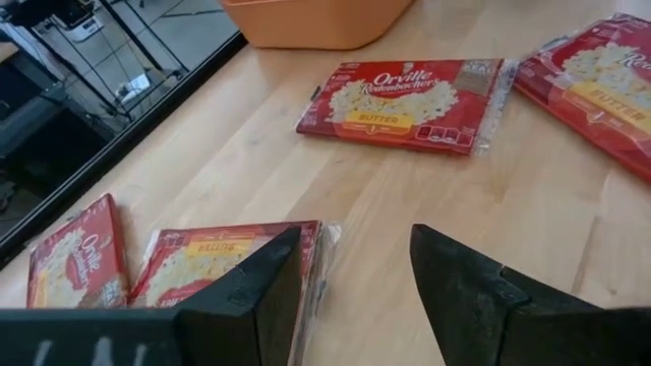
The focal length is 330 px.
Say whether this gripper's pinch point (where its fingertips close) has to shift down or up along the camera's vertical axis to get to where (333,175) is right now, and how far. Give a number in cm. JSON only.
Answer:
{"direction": "up", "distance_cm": 2.8}

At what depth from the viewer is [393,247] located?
0.709 feet

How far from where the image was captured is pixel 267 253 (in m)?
0.083

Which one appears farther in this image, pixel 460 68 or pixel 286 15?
pixel 286 15

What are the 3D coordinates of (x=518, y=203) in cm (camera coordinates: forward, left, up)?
(20.5, -11.9, -1.1)

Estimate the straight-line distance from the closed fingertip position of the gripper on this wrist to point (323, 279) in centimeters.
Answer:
11.8

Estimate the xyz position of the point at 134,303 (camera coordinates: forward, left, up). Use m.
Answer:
(0.247, 0.146, -0.089)

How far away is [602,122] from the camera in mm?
203

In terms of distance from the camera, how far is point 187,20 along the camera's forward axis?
3.862m

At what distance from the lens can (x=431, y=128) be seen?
250mm

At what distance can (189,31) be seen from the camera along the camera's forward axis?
3582 millimetres

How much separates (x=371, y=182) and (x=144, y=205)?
0.815 feet

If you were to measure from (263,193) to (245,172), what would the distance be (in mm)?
43

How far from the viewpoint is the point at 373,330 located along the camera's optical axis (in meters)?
0.187

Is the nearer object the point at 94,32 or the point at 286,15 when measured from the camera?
the point at 286,15

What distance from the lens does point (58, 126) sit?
76.85 inches

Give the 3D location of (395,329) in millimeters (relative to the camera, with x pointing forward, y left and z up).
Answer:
(183, -37, -80)

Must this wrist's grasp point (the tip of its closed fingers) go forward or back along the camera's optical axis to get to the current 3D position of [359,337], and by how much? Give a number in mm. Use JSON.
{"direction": "forward", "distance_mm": 78}

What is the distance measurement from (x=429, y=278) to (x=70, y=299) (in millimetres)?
314

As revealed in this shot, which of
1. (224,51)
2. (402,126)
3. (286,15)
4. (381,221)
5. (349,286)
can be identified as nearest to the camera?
(349,286)

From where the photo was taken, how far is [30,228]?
0.389m

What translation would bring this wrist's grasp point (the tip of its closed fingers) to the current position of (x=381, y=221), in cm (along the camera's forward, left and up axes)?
(12.2, -2.8, -0.5)

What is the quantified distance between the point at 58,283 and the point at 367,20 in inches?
15.98

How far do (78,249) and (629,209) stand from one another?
433 mm

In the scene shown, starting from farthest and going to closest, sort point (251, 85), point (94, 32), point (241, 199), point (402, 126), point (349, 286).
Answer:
point (94, 32) > point (251, 85) > point (241, 199) > point (402, 126) > point (349, 286)

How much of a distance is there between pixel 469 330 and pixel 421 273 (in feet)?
0.084

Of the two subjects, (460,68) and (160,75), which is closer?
(460,68)
